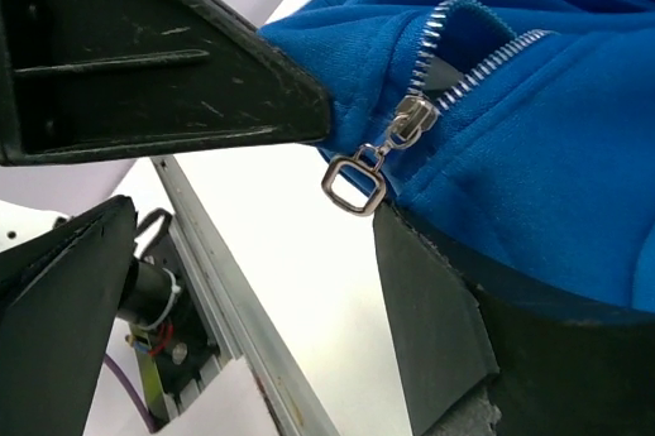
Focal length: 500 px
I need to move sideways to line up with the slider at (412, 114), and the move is 1.6 inches right.
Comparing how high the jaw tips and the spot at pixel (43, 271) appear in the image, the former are higher.
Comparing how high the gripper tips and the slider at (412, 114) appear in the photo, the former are lower.
